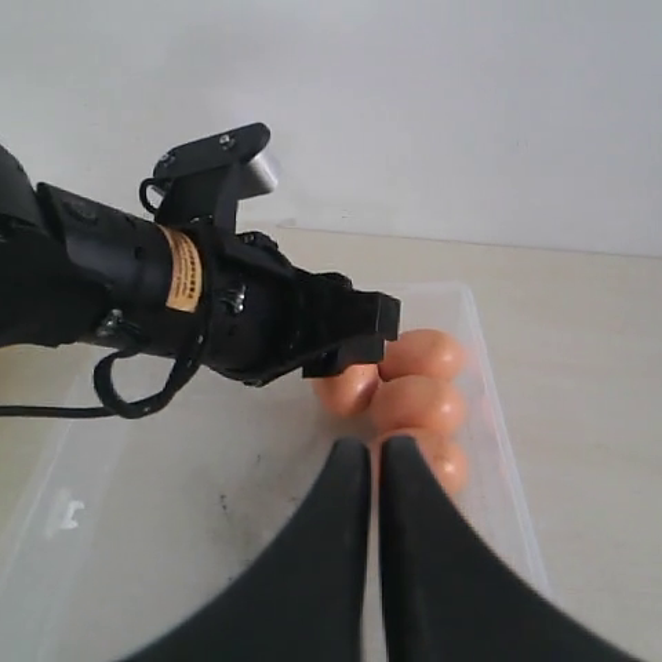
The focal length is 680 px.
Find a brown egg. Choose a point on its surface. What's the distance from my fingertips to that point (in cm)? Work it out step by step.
Where the fingertips would meet: at (381, 482), depth ≈ 12.0 cm
Brown egg: at (430, 352), depth ≈ 44.9 cm
Ahead = object depth − fingertip depth = 44.9 − 12.0 = 32.9 cm
Right of the fingertips ≈ 3.1 cm
Down from the fingertips ≈ 0.1 cm
Distance = √(ahead² + right² + down²) = √(32.9² + 3.1² + 0.1²) = 33.0 cm
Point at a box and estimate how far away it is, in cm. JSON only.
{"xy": [142, 516], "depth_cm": 40.0}
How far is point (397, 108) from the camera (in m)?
0.56
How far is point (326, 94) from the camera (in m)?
0.56
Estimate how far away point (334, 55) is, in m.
0.54
